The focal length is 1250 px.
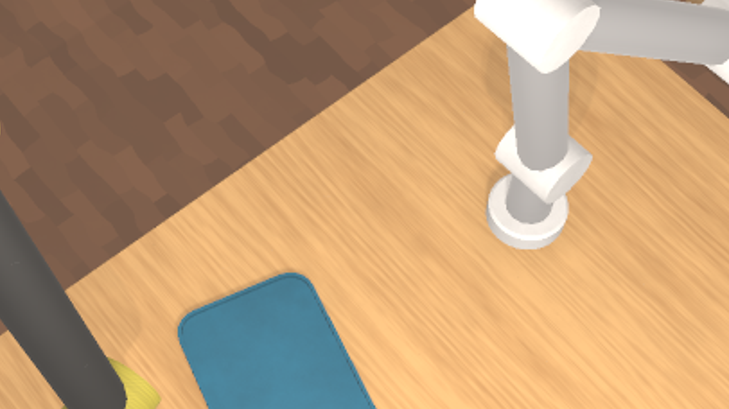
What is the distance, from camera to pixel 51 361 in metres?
1.210

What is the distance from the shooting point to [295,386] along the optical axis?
61.67 inches

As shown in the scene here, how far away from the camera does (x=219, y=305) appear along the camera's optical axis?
5.302 feet

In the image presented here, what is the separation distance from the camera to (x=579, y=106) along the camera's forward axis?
5.850 ft

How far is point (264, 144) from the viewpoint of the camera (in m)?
2.582

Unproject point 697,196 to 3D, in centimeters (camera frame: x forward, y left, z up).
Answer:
(171.9, -44.4, 1.0)

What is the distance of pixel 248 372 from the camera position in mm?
1573

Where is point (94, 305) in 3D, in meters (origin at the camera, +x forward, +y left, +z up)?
(1.613, 0.354, -0.133)

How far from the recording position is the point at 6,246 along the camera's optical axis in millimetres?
1057

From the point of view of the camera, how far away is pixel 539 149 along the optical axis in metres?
1.457
